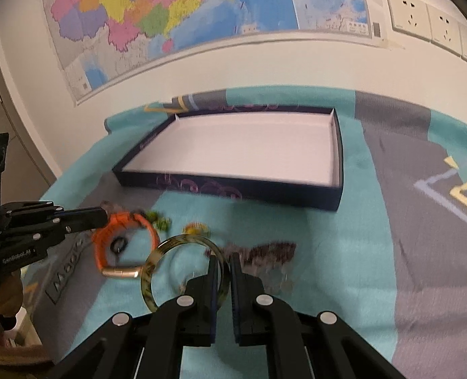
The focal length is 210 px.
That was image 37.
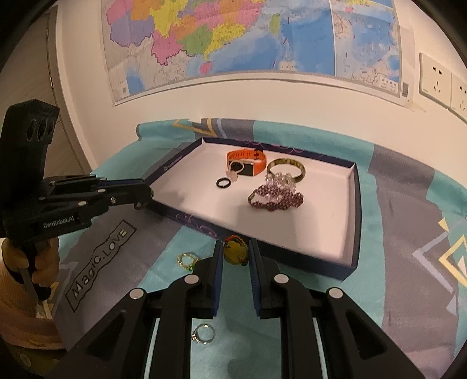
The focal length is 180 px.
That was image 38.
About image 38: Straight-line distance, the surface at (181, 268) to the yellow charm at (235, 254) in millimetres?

90 millimetres

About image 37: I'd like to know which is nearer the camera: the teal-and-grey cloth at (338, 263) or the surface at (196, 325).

the surface at (196, 325)

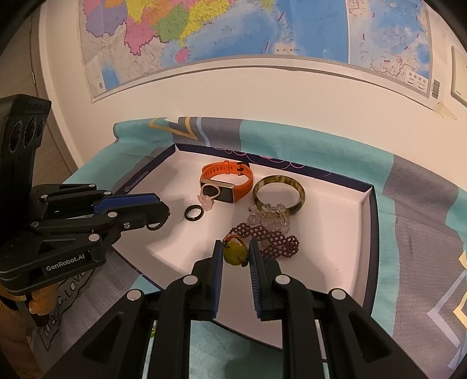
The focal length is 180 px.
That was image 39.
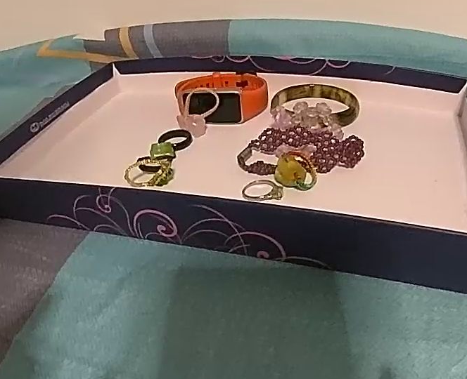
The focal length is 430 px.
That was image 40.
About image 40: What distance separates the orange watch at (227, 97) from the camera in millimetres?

287 millimetres

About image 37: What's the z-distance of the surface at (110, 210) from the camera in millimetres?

246 millimetres

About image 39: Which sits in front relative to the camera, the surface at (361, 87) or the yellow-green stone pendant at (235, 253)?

the yellow-green stone pendant at (235, 253)

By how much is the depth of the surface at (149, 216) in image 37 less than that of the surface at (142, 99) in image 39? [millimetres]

172 millimetres

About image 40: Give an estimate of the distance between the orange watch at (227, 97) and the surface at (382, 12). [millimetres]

185 millimetres

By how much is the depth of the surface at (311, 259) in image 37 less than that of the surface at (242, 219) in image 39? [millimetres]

48 millimetres

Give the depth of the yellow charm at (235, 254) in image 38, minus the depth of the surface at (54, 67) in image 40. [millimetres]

-357 millimetres

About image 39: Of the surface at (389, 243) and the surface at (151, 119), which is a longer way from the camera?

the surface at (151, 119)

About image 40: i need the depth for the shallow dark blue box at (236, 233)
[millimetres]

184 millimetres

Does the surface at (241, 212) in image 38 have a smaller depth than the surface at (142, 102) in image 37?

yes

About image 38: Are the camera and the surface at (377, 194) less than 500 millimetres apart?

yes

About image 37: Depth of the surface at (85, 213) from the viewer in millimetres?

148 millimetres

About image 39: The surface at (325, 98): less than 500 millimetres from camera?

yes

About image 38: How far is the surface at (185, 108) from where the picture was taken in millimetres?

428 millimetres

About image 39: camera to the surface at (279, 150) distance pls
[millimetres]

283 millimetres

